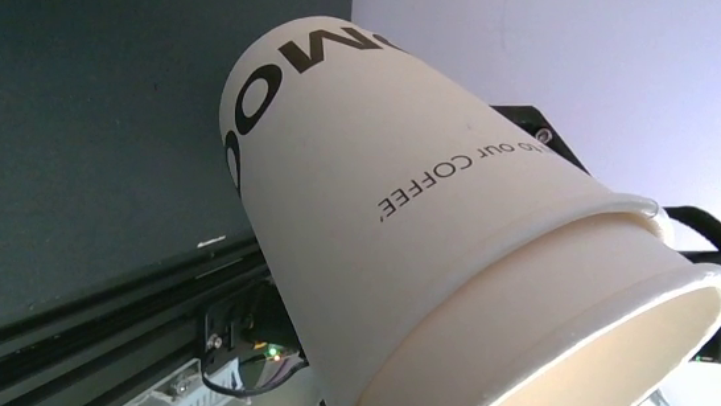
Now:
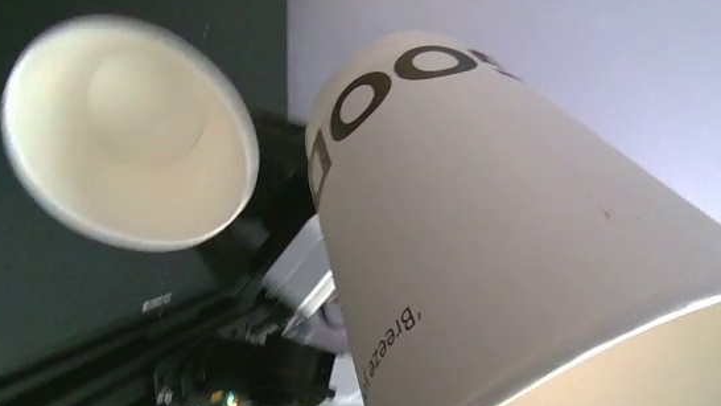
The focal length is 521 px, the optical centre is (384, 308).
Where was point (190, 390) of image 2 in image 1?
[238, 337]
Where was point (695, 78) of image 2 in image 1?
out of view
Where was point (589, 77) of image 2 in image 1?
[681, 31]
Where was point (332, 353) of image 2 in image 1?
hidden
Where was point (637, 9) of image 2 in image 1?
out of view
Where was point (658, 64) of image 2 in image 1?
out of view
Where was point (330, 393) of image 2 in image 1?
hidden
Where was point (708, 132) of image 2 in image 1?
out of view
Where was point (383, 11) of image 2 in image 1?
out of view
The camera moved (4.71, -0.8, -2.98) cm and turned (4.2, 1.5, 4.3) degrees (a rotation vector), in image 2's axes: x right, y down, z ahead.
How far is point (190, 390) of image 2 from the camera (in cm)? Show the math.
Match in image 1: (238, 337)
Lens distortion: small
Corrected for the turn = (238, 337) rotated by (-4.2, -1.5, -4.3) degrees = (226, 387)
Disparity in x = 226 − 190 = 36 px
Pixels from centre = 226 − 384 = -158 px
Depth = (focal length × move right − pixels from centre × move ahead) / disparity = (521 × 4.71 − (-158) × (-2.98)) / 36 = (2453.91 − 470.84) / 36 = 1983.07 / 36 = 55.1 cm
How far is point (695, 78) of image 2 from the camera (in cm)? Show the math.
Match in image 1: out of view, so can't triangulate
Estimated depth ≈ 66.2 cm
